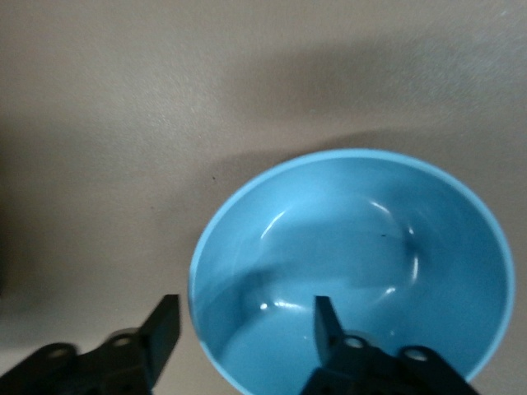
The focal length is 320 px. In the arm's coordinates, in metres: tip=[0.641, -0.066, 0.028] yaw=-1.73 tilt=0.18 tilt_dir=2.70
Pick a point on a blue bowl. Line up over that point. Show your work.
Blue bowl: pixel (370, 230)
Where the gripper would land: (248, 307)
Error right in the image ≈ 0.067 m
Error up in the image ≈ 0.042 m
Image right, in the arm's axes = (cos(yaw), sin(yaw)) = (cos(-1.73), sin(-1.73)) = (-0.159, -0.987)
Image up, in the arm's axes = (-sin(yaw), cos(yaw)) = (0.987, -0.159)
Move = error right × image right + error up × image up = 0.067 × (-0.159, -0.987) + 0.042 × (0.987, -0.159) = (0.031, -0.073) m
Target = tip + move = (0.641, -0.066) + (0.031, -0.073) = (0.672, -0.139) m
Distance to move = √(0.031² + (-0.073)²) = 0.079 m
Lined up already (within 0.02 m)? 0.079 ≥ 0.02, so no
